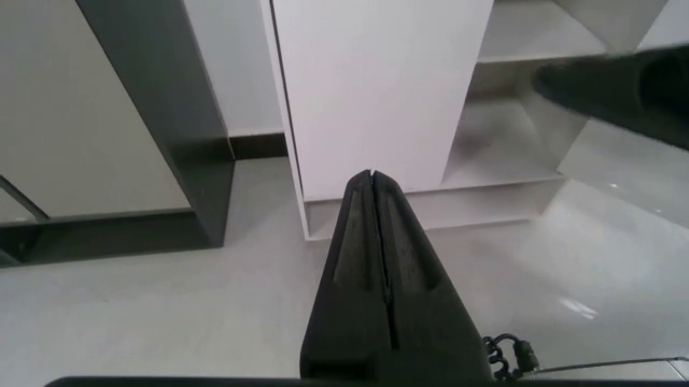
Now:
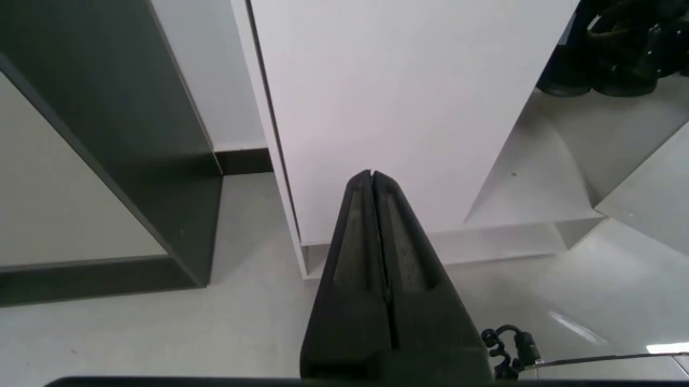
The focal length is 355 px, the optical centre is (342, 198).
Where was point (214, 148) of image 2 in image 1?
[229, 134]
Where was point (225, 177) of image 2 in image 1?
[237, 162]
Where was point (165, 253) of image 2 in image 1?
[189, 206]
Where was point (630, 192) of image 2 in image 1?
[581, 151]
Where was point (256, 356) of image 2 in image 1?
[265, 304]
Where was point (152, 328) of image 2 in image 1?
[174, 282]
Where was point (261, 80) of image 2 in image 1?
[272, 40]
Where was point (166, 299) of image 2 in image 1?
[186, 259]
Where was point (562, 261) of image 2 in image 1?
[537, 227]
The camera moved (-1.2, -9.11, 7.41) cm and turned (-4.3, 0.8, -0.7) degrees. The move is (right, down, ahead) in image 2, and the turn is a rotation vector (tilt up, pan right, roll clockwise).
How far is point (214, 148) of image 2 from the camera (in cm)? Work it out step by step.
In image 1: (229, 134)
Lens distortion: small
Corrected for the turn = (229, 134) rotated by (4.3, -0.8, 0.7) degrees = (223, 104)
Shift in y = 104 - 148 = -44 px
Pixels from centre = 104 - 198 = -94 px
Depth = (focal length * move down - pixels from centre * move ahead) / shift = (355 * (-9.11) - (-94) * 7.41) / (-44) = (-3234.05 - (-696.54)) / (-44) = -2537.51 / (-44) = 57.7 cm
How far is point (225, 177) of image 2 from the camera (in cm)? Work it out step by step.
In image 1: (237, 162)
Lens distortion: small
Corrected for the turn = (237, 162) rotated by (4.3, -0.8, 0.7) degrees = (231, 133)
Shift in y = 133 - 177 = -44 px
Pixels from centre = 133 - 198 = -65 px
Depth = (focal length * move down - pixels from centre * move ahead) / shift = (355 * (-9.11) - (-65) * 7.41) / (-44) = (-3234.05 - (-481.65)) / (-44) = -2752.4 / (-44) = 62.6 cm
